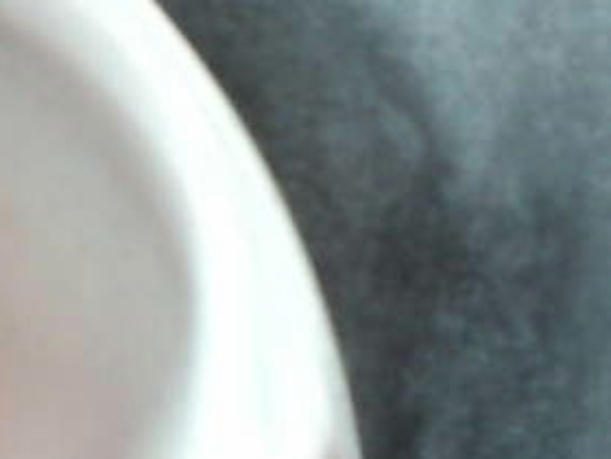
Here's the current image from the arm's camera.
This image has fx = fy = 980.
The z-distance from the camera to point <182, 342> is 0.119 meters.
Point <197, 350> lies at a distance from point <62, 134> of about 0.031 meters.
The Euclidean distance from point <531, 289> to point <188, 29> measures 0.055 meters.
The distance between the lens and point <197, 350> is 0.118 meters.
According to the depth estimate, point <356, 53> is 0.129 meters from the camera.
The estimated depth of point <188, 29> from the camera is 0.130 meters.
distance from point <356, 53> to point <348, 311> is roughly 0.033 meters
